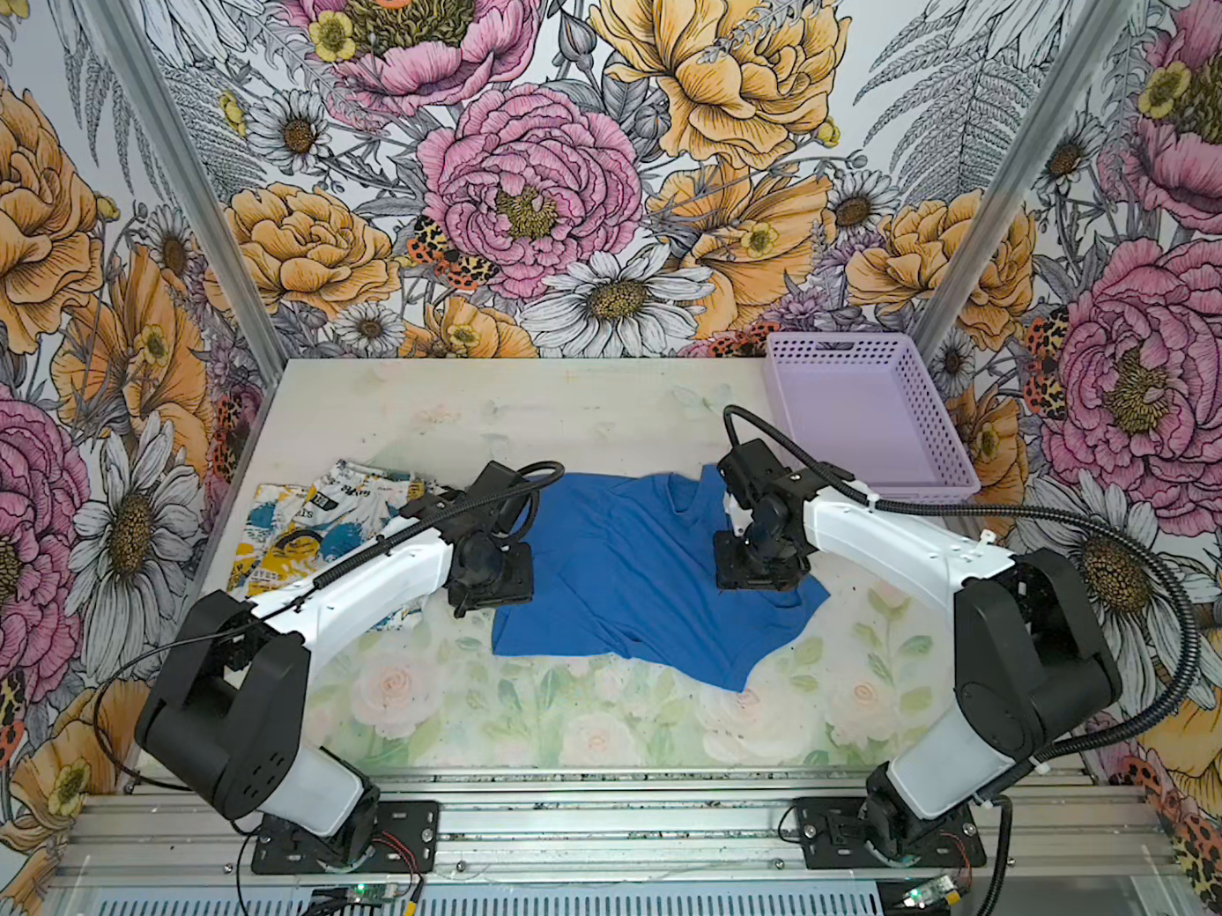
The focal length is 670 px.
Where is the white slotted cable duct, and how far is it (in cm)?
(92, 909), 71.9 cm
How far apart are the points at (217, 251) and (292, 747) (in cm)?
84.5
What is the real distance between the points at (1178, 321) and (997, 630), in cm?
54.0
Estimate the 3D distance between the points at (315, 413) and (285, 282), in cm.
22.8
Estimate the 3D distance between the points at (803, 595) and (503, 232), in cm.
70.5
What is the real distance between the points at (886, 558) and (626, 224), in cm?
67.4
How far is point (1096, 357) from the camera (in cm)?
85.8
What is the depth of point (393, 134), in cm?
94.8
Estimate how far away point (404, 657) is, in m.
0.89
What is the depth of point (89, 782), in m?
0.79
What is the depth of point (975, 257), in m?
1.07
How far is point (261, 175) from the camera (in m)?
0.99
